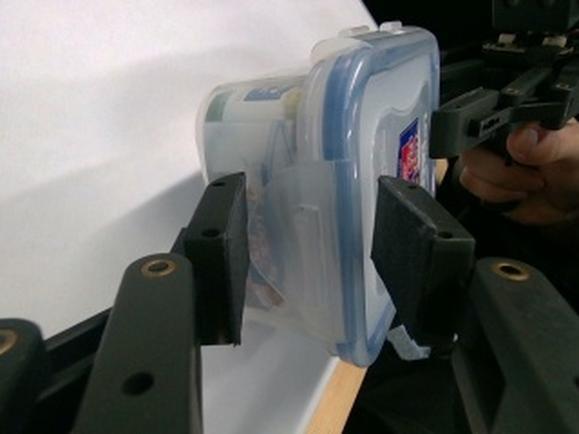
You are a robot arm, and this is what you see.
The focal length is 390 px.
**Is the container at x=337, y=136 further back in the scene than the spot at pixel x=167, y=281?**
yes

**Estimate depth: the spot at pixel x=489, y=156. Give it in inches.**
9.9

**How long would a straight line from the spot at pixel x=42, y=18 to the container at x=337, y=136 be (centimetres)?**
11.7

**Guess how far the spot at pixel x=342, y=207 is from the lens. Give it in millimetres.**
109

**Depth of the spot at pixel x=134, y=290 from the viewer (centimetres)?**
6.9

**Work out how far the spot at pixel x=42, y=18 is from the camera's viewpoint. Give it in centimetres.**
13.8

